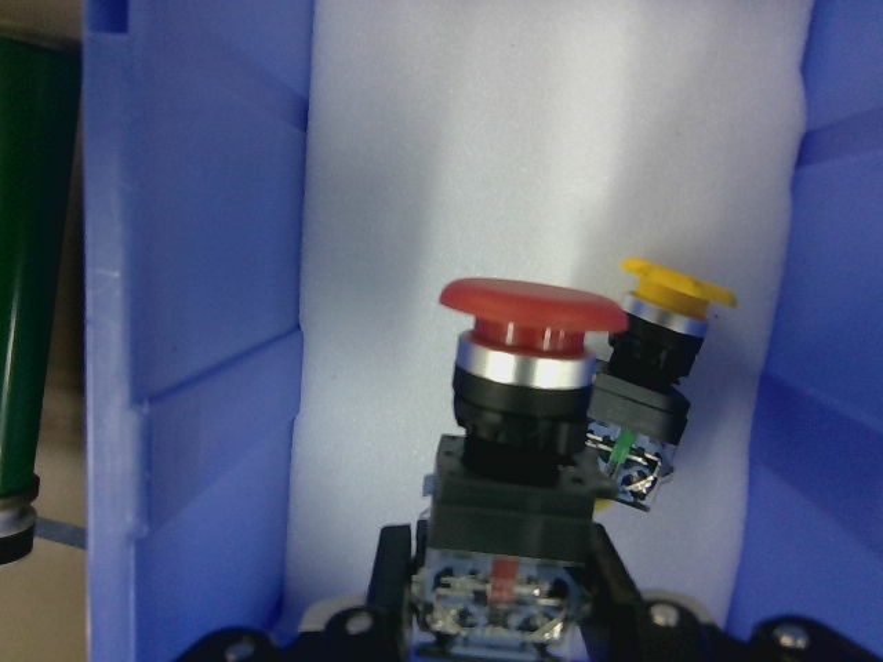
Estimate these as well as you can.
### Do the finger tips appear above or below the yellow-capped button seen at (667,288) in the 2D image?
In the 2D image, the finger tips are below the yellow-capped button seen at (667,288).

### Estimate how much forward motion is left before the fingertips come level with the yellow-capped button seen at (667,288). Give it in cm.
Close to 5.2 cm.

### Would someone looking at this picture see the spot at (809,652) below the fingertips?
Yes.

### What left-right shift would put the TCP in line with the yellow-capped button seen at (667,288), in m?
Should be 0.059 m right.

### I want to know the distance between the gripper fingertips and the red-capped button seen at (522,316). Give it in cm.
approx 6.9 cm

